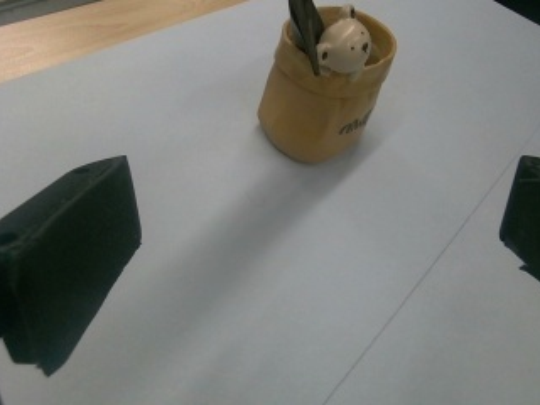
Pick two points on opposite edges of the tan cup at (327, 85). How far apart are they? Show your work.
Actual size: about 7.0 cm
Endpoints: (272, 69), (375, 100)
Apparent size = sqrt((375 - 272)^2 + (100 - 69)^2) = 108 px
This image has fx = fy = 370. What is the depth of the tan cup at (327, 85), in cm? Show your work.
Distance = focal length * actual size / apparent size = 370 * 7.0 / 108 = 24.0 cm
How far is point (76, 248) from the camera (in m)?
0.065
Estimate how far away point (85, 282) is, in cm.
6.8
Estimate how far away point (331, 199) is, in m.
0.252
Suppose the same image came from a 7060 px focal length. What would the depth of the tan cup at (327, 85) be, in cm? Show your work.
Distance = focal length * actual size / apparent size = 7060 * 7.0 / 108 = 457.6 cm
